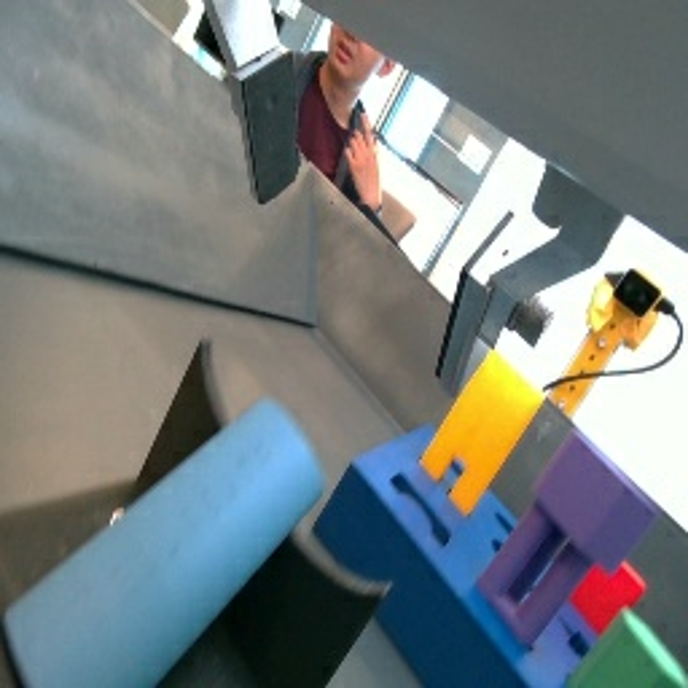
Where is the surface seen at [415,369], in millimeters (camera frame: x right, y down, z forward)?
(112, 27, 598)

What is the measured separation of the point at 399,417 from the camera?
59.6 centimetres

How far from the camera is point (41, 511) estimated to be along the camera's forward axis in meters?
0.172

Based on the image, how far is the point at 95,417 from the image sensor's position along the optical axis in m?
0.234

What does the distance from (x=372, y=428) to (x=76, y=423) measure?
1.133 ft

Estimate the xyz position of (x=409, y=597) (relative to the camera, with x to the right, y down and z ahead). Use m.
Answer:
(0.047, 0.121, 0.266)

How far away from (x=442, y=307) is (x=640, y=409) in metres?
2.208

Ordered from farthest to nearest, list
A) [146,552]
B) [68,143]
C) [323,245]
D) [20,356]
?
[323,245]
[68,143]
[20,356]
[146,552]

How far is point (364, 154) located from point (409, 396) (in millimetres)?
701

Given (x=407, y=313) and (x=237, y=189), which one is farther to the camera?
(x=407, y=313)

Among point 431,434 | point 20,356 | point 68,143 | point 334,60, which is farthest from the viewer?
point 334,60

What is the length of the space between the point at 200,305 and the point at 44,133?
0.562 ft

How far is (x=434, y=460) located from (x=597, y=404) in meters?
2.355

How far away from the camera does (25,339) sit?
24.0 centimetres

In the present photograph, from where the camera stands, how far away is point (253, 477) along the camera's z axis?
15.5 cm

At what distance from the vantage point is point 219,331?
42.0 cm

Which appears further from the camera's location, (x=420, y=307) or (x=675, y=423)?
(x=675, y=423)

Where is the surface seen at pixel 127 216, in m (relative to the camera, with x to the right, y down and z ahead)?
(-0.181, -0.083, 0.362)

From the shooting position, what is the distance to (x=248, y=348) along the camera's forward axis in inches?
17.24

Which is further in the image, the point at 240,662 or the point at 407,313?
the point at 407,313

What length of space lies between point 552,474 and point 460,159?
4.049 metres

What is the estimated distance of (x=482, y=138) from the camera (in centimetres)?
388.2

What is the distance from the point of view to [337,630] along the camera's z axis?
6.45 inches
